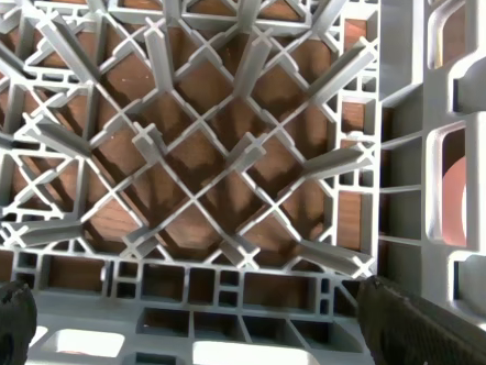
<question>Where does the grey plastic grid rack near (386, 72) sit laterally compared with the fingertips (cm)?</question>
<answer>Estimate: 13.4 cm to the right.</answer>
<question>Looking down the gripper's axis, how far ahead of the tips is the grey plastic grid rack (cm)?</question>
<answer>Roughly 17.9 cm.</answer>
<question>Looking at the wrist camera feed, what's the up/down separation between the grey plastic grid rack and the gripper's pointing line (cm)?</question>
<answer>Shift 2.6 cm up to line up.</answer>
